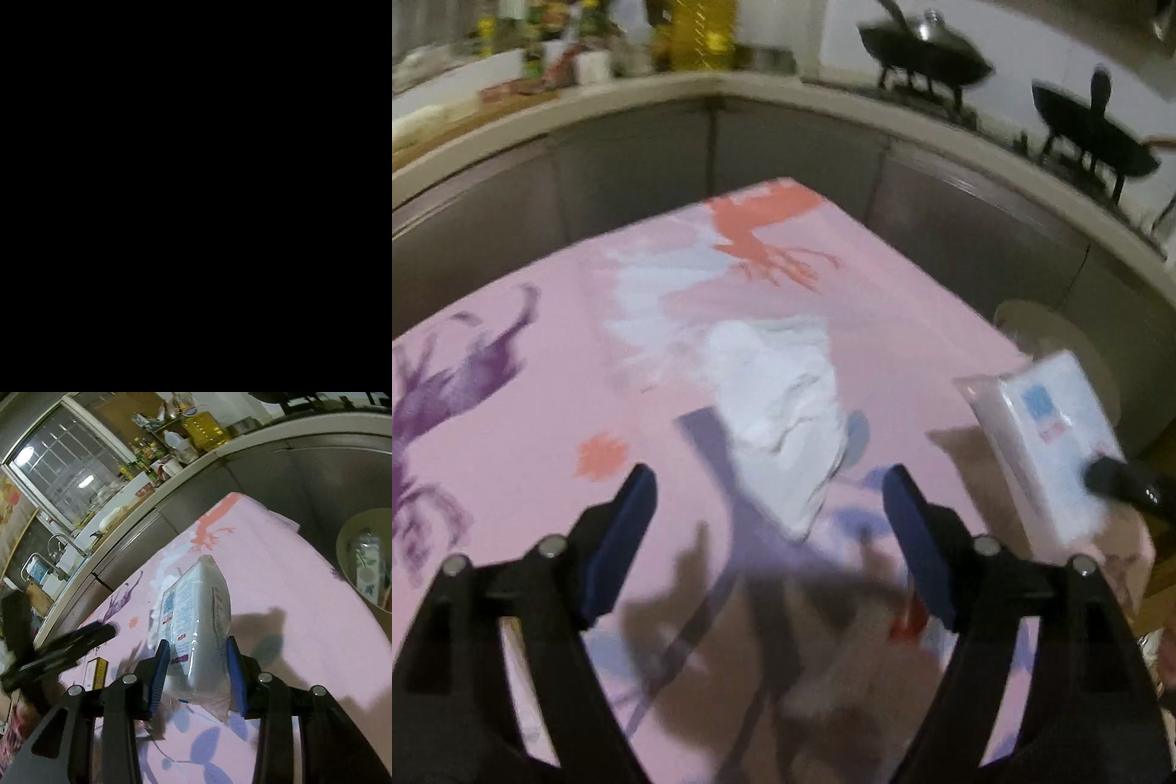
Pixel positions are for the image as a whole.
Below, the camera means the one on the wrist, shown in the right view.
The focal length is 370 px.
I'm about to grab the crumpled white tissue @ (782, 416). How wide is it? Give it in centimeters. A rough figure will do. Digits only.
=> 7
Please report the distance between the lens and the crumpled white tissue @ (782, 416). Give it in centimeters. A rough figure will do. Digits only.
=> 22
